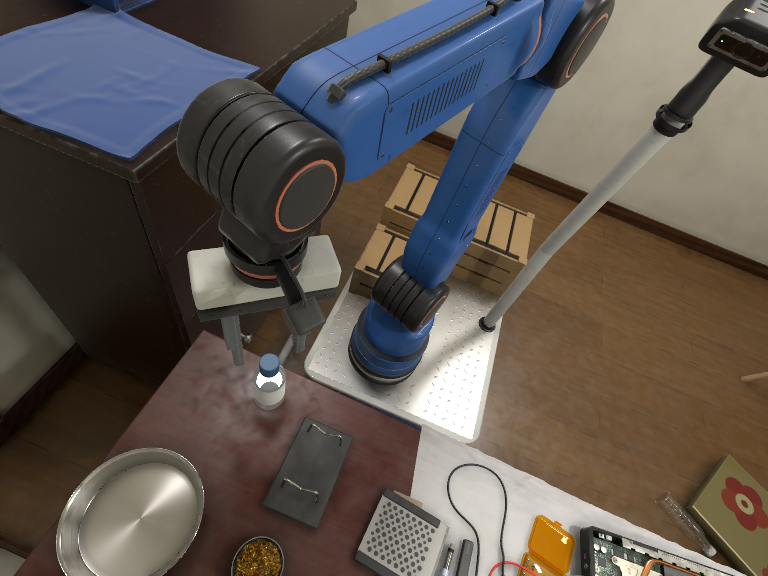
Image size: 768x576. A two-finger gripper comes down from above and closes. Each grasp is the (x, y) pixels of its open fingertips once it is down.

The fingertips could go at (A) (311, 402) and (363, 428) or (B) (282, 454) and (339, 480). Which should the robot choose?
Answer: B

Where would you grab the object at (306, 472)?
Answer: [[281, 456], [339, 482]]

